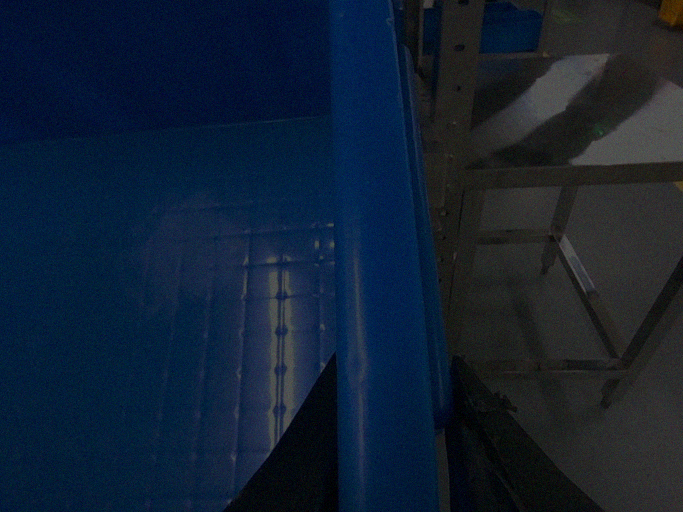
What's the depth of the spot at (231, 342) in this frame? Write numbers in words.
Twenty-four centimetres
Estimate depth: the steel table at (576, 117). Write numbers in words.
Eighty-five centimetres
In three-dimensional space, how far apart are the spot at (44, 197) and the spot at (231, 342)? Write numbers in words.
Eighteen centimetres
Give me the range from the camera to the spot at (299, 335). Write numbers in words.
Twenty-four centimetres
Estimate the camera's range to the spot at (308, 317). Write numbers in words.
Twenty-four centimetres
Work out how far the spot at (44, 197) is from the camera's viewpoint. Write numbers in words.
Thirty centimetres
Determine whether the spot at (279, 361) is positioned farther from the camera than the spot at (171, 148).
Nope
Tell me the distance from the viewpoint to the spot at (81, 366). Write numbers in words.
Twenty-four centimetres
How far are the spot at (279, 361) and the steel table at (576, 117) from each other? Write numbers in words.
Eighty-six centimetres
